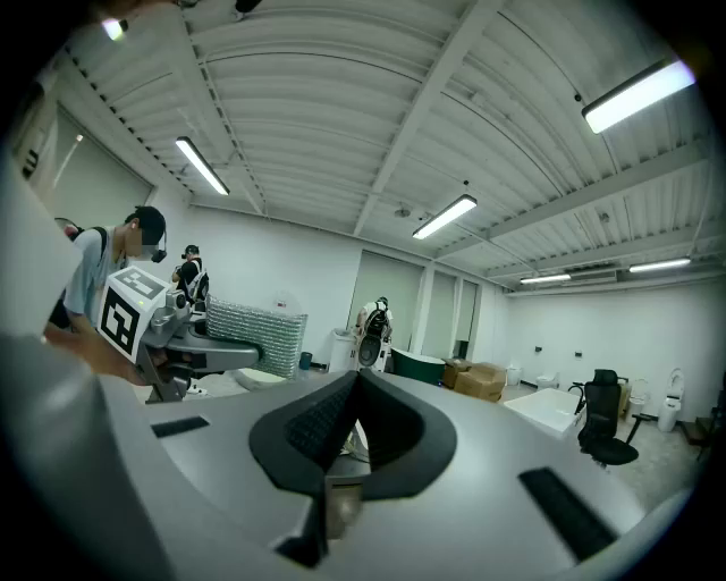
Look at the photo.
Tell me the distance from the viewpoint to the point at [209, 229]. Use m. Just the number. 2.77
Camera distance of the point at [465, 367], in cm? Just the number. 304
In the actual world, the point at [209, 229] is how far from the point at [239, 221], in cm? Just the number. 72
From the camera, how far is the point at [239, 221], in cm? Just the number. 296
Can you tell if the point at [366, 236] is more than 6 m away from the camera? no
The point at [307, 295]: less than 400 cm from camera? yes
